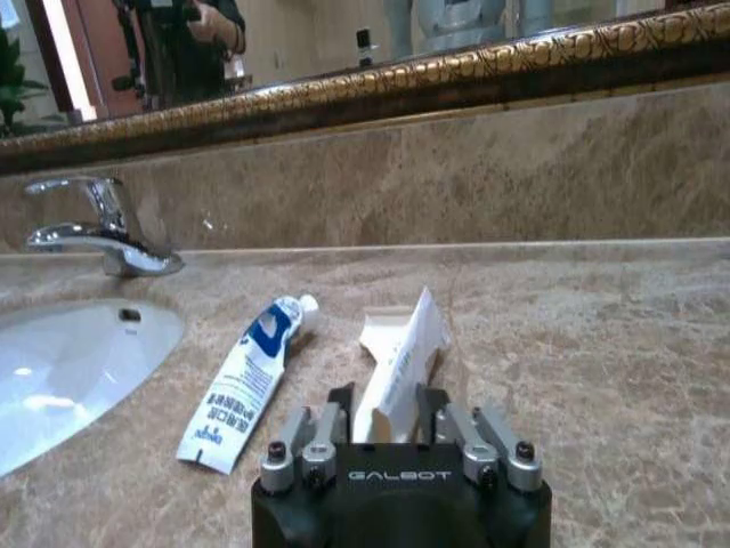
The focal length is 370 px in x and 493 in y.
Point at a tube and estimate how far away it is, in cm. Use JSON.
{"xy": [245, 383], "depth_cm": 27.8}
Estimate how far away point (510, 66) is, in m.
0.414
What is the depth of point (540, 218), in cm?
45.0
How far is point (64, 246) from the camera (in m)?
0.488
